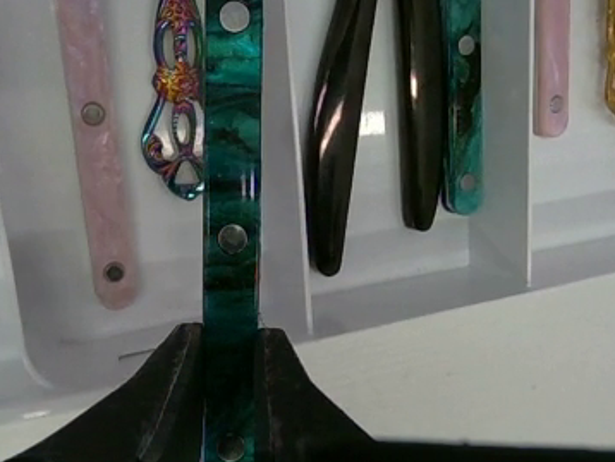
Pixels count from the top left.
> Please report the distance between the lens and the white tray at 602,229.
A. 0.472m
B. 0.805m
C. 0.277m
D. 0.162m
C
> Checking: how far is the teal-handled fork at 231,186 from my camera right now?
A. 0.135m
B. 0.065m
A
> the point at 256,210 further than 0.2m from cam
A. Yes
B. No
B
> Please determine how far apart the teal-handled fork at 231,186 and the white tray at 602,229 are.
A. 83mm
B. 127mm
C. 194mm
C
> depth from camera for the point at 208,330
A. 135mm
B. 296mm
A
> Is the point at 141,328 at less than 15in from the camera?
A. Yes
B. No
A
